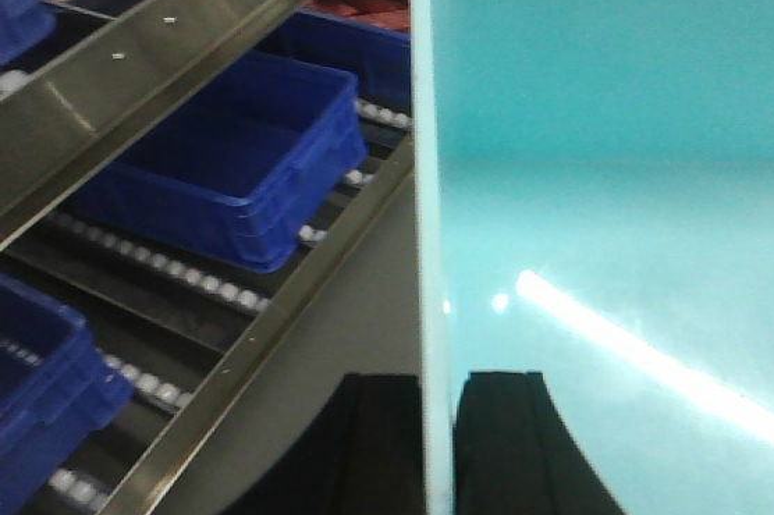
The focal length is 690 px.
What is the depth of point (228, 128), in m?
1.304
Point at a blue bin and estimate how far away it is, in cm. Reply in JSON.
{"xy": [181, 195], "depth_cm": 99.5}
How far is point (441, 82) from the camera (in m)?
0.225
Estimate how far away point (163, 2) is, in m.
0.596
